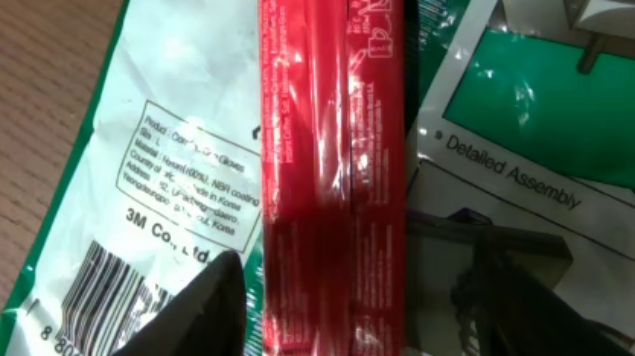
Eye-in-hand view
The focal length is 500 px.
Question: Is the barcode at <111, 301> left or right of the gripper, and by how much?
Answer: left by 5.5 cm

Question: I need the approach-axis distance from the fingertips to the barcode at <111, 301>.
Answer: 1.4 cm

